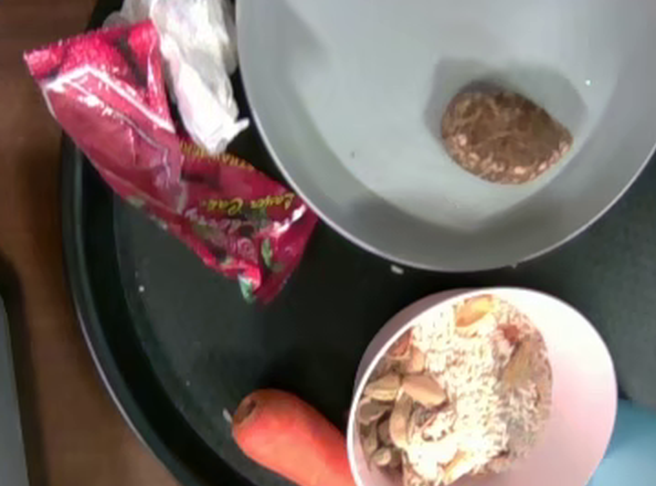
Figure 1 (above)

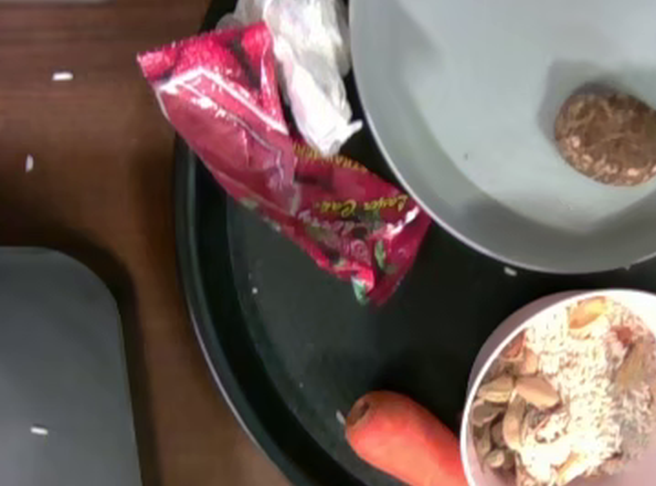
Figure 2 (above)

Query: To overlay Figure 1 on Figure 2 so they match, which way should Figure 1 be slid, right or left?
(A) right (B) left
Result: (A) right
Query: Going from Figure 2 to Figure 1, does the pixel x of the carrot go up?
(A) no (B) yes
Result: (A) no
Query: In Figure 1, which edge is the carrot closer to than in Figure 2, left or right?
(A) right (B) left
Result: (B) left
